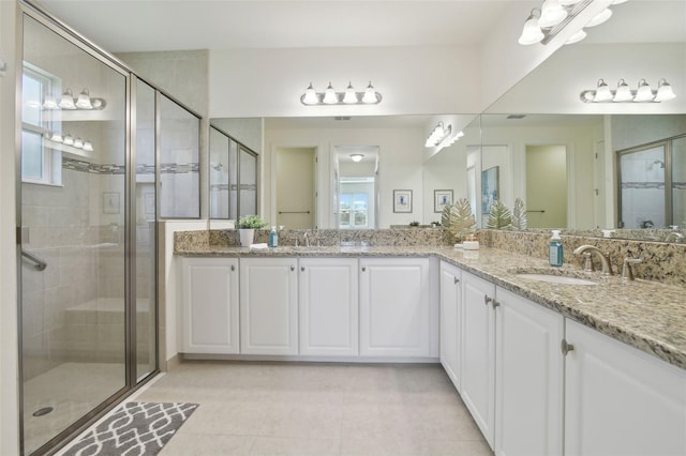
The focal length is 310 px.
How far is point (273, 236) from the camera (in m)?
2.66
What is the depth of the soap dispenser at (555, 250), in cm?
158.0
